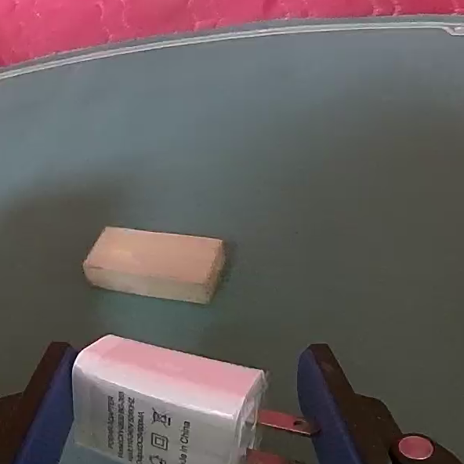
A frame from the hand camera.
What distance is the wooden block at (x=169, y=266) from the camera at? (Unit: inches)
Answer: Maybe 8.2in.
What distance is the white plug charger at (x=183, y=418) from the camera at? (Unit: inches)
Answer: Maybe 3.8in.
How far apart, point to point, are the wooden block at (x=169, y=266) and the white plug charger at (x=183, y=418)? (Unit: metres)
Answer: Somewhere around 0.113m.
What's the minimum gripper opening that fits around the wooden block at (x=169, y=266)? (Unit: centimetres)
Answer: Somewhere near 3.0cm.
